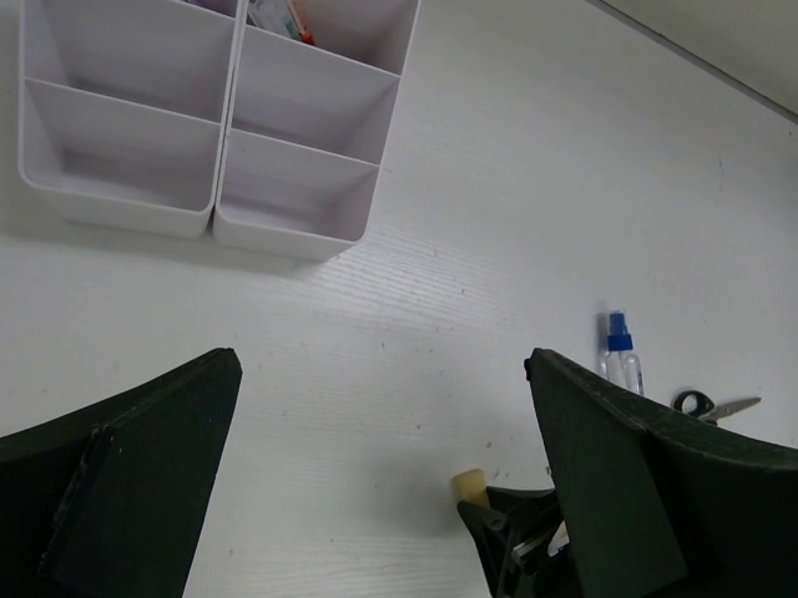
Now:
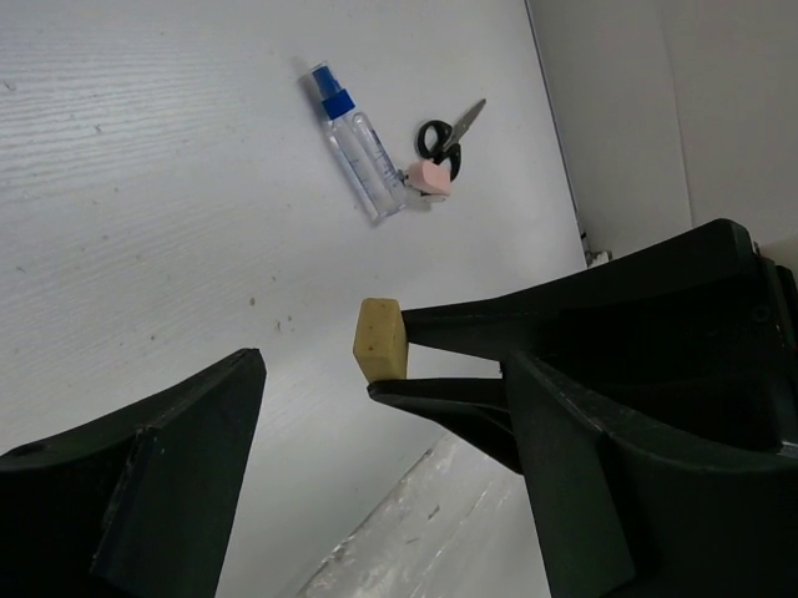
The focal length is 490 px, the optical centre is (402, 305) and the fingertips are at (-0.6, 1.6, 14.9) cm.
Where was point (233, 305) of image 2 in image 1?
[475, 439]
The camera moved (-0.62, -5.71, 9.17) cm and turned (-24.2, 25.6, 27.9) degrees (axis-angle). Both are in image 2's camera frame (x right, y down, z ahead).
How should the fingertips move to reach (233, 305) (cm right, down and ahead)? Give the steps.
Same point in image 1: (475, 439)
Lens distortion: small
Corrected for the turn = (475, 439) rotated by (24.2, -25.6, -27.9) degrees = (261, 238)
Shift in y = 238 - 305 = -67 px
Pixels from centre = 238 - 305 = -67 px
Depth = (focal length · move down - pixels from centre · move ahead) / shift = (490 · (-5.71) - (-67) · 9.17) / (-67) = (-2797.9 - (-614.39)) / (-67) = -2183.51 / (-67) = 32.6 cm
Right of the camera = (x - centre x) · depth / focal length = (233 - 402) · 32.6 / 490 = -11.2 cm
Down from the camera = (y - centre y) · depth / focal length = (305 - 305) · 32.6 / 490 = 0.0 cm
From the fingertips = (right, down, depth) - fingertips = (-11.2, 0.0, 32.6) - (-0.6, 1.6, 14.9) = (-10.6, -1.6, 17.7) cm
Between the fingers? no
